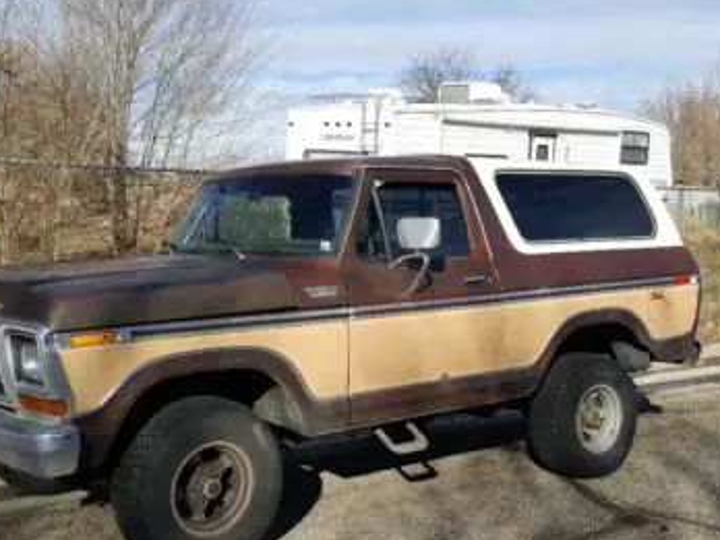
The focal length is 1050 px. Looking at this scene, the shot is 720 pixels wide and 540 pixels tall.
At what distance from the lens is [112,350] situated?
14.8 ft

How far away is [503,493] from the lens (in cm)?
627

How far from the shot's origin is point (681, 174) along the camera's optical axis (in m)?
61.9

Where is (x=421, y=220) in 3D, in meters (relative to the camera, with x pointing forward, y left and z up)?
(5.28, -0.31, 0.25)

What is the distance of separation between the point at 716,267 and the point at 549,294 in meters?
17.7

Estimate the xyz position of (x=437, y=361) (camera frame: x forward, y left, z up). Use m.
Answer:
(5.68, -0.42, -0.49)

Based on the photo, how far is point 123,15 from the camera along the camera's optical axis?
15979 mm

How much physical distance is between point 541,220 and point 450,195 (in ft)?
2.31

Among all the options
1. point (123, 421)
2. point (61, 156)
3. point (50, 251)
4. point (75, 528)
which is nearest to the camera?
point (123, 421)

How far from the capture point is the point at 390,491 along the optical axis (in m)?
6.31

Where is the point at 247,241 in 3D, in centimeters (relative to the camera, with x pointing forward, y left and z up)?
(571, 61, 16)

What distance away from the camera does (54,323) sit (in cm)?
441

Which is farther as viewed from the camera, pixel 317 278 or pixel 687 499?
pixel 687 499

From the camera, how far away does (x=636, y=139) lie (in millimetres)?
19239

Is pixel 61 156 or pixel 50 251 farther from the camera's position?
pixel 61 156

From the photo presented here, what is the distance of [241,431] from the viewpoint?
4.94 metres

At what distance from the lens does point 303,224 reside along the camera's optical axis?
5599 mm

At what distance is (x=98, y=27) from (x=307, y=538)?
39.7 feet

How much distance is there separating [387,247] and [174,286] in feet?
4.19

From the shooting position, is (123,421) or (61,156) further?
(61,156)

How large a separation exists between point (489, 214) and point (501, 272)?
1.15ft

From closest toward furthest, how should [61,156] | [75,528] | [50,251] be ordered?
[75,528]
[50,251]
[61,156]

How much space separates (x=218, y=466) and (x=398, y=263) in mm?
1398
